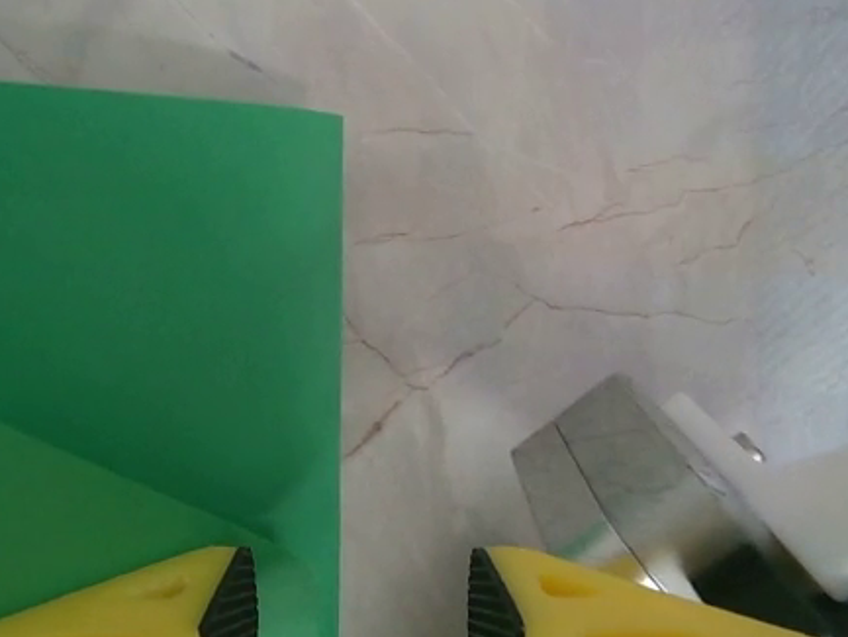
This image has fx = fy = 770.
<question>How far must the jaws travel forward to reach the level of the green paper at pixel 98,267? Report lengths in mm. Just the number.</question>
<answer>16</answer>
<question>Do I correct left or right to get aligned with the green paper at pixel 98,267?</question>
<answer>left</answer>
